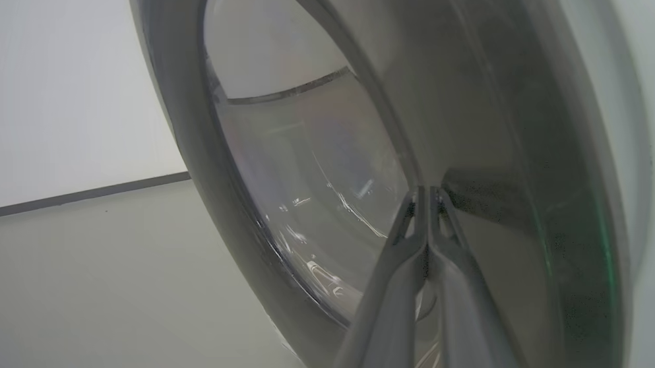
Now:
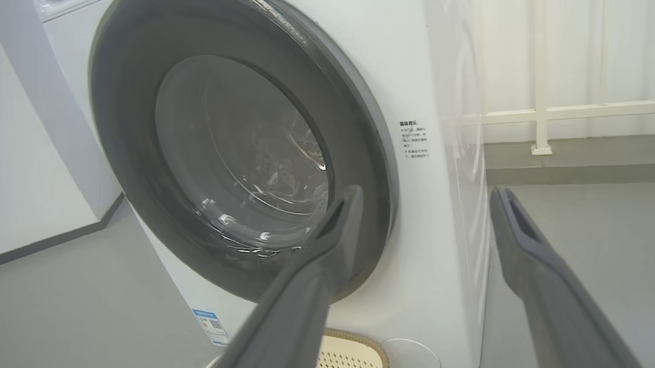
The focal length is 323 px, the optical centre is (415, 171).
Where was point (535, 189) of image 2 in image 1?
out of view
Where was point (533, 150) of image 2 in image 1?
out of view
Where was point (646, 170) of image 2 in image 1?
out of view
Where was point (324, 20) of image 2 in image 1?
out of view
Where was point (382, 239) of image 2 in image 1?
out of view
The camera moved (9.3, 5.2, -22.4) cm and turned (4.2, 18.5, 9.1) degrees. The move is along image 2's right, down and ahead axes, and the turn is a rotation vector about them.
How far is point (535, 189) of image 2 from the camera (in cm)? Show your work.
Same point in image 1: out of view, so can't triangulate
Depth by eye ≈ 116.9 cm
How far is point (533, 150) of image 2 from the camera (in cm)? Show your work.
Same point in image 1: out of view, so can't triangulate
Depth by eye ≈ 125.0 cm
